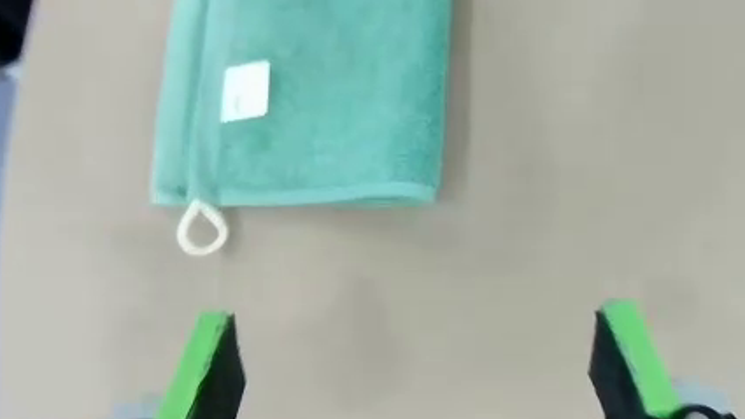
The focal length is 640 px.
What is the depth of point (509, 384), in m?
0.325
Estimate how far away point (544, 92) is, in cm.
35.9
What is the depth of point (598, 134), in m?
0.351
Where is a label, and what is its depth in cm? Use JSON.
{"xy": [248, 90], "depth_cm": 37.6}
